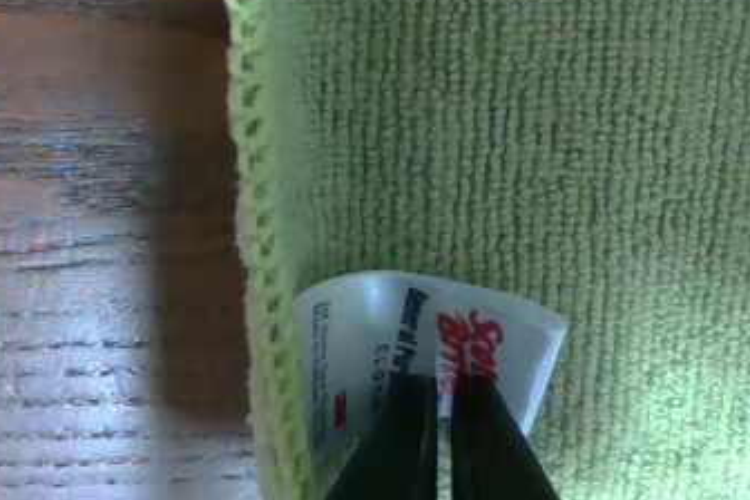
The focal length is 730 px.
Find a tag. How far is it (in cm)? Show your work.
Pixel: (393, 322)
Endpoints: (306, 376), (563, 331)
Size in pixels = sqrt((563 - 306)^2 + (376 - 331)^2) = 261 px
Actual size ≈ 3.2 cm
Distance = focal length * actual size / size in pixels = 730 * 3.2 / 261 = 9.0 cm
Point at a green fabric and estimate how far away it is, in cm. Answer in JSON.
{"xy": [690, 23], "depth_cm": 8.6}
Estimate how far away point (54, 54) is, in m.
0.081
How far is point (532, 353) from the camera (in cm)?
9.0
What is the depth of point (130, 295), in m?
0.088
